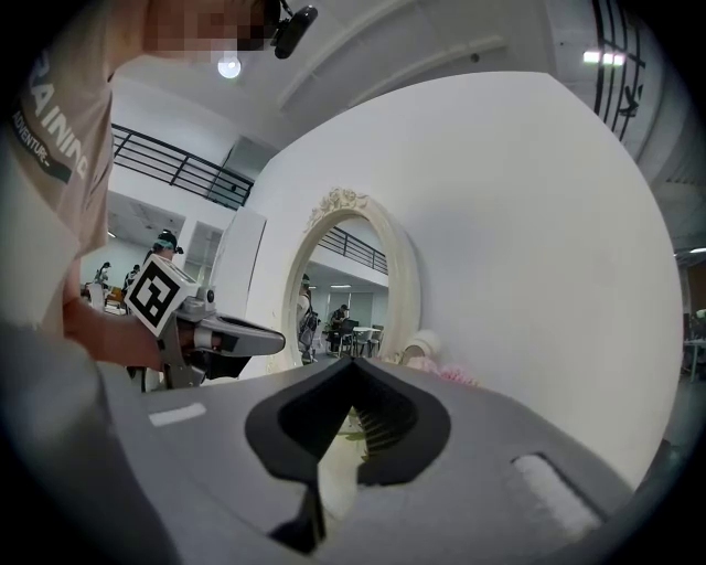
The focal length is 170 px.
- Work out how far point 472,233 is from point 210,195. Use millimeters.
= 4787
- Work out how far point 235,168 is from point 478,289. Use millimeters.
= 5484
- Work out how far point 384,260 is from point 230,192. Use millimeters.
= 4493
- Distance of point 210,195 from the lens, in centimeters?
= 291.5
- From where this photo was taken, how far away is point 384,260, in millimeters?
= 381
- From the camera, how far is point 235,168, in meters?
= 3.410
